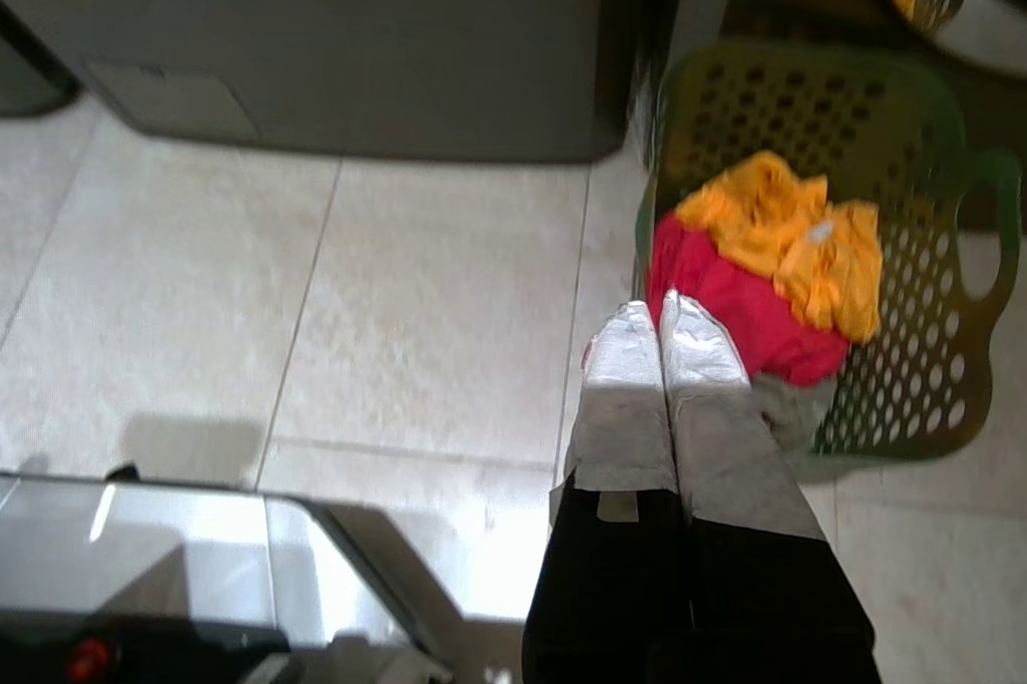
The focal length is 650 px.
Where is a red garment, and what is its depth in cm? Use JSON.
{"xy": [761, 322], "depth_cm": 67.2}
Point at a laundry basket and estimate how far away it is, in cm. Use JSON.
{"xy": [919, 382], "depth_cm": 59.6}
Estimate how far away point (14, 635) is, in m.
0.446
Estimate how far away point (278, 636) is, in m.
0.457
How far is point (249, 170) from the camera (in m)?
0.868
